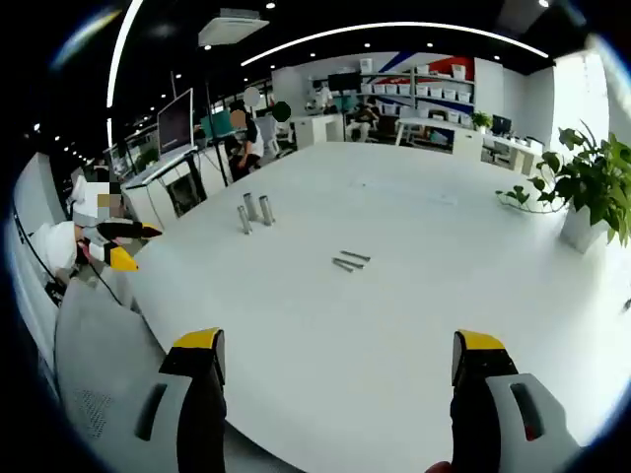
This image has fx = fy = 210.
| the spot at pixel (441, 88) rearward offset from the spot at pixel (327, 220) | 220.1 cm |
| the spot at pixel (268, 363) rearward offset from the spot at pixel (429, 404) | 5.0 cm |
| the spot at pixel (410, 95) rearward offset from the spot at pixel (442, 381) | 272.1 cm |
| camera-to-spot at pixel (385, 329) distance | 22.2 cm |
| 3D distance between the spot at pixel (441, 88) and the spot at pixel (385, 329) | 420.8 cm |
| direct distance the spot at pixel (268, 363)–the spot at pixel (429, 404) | 17.9 cm |
